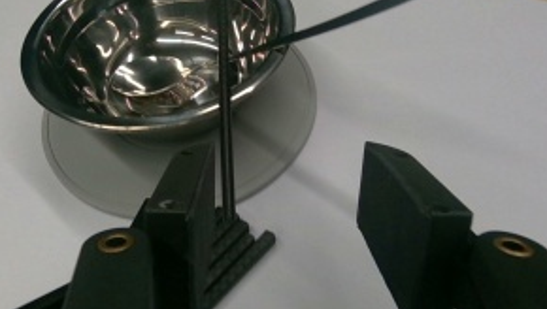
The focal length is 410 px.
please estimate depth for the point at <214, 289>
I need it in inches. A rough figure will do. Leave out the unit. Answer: 7
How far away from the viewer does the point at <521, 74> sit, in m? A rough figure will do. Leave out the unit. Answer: 0.25
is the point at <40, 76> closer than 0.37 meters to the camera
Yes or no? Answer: yes
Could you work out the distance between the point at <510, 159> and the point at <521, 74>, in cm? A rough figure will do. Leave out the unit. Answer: 7
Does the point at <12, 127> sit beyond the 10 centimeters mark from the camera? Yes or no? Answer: yes
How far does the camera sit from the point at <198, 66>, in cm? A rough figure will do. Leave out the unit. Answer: 24
